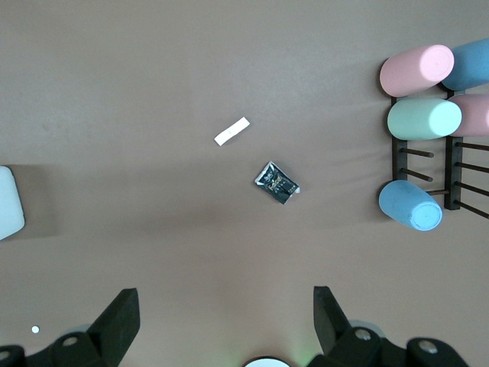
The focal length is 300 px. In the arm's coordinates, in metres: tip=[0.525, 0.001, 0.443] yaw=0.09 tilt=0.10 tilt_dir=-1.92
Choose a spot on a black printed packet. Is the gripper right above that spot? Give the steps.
Black printed packet: pixel (272, 180)
Spot straight below the gripper: (248, 168)
Error right in the picture ≈ 0.049 m
Error up in the picture ≈ -0.018 m
Picture right, in the arm's axes = (cos(yaw), sin(yaw)) = (cos(0.09), sin(0.09)) = (0.996, 0.090)
Picture up, in the arm's axes = (-sin(yaw), cos(yaw)) = (-0.090, 0.996)
Move = error right × picture right + error up × picture up = 0.049 × (0.996, 0.090) + (-0.018) × (-0.090, 0.996) = (0.050, -0.014) m
New position = tip + move = (0.525, 0.001) + (0.050, -0.014) = (0.575, -0.013) m
Distance to move = √(0.050² + (-0.014)²) = 0.052 m
Lined up (within 0.02 m)? 0.052 ≥ 0.02, so no
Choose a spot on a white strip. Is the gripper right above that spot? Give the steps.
White strip: pixel (238, 126)
Spot straight below the gripper: (248, 168)
Error right in the picture ≈ -0.016 m
Error up in the picture ≈ 0.085 m
Picture right, in the arm's axes = (cos(yaw), sin(yaw)) = (cos(0.09), sin(0.09)) = (0.996, 0.090)
Picture up, in the arm's axes = (-sin(yaw), cos(yaw)) = (-0.090, 0.996)
Move = error right × picture right + error up × picture up = -0.016 × (0.996, 0.090) + 0.085 × (-0.090, 0.996) = (-0.024, 0.083) m
New position = tip + move = (0.525, 0.001) + (-0.024, 0.083) = (0.501, 0.084) m
Distance to move = √((-0.024)² + 0.083²) = 0.086 m
Lined up (within 0.02 m)? 0.086 ≥ 0.02, so no
